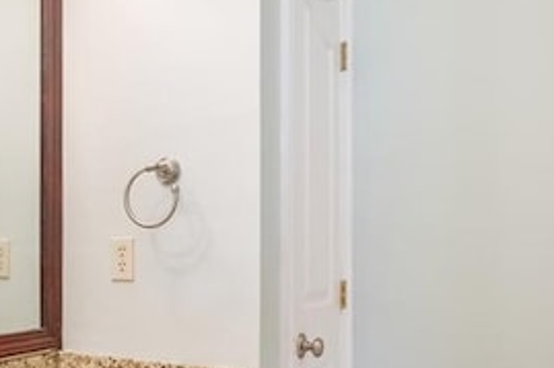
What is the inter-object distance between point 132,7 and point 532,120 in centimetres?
121

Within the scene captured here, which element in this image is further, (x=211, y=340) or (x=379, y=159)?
(x=379, y=159)

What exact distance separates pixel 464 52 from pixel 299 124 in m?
0.68

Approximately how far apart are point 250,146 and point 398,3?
97cm

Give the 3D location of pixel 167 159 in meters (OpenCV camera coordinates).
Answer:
(-0.27, -0.06, 1.43)

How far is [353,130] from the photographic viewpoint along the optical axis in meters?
2.05

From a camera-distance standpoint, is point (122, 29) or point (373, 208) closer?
point (122, 29)

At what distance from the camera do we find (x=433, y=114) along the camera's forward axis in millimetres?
1976

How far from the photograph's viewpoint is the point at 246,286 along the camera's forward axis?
1.33 meters

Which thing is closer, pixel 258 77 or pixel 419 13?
pixel 258 77

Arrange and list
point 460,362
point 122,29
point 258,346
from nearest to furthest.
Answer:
point 258,346
point 122,29
point 460,362

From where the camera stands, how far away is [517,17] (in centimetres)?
194

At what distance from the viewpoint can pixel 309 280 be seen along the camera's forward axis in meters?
1.66

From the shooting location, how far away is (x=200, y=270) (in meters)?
1.37

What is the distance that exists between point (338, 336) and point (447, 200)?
1.82 feet

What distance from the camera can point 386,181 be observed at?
1998mm

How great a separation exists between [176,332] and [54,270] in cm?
39

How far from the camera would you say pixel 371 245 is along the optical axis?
1.99 m

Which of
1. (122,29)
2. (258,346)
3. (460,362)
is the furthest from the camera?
(460,362)

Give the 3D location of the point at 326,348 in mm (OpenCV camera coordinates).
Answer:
(149, 513, 1781)

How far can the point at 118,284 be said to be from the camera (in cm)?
145

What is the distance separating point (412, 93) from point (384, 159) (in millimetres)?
224

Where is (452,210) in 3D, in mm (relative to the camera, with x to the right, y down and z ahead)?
(542, 96, 1927)
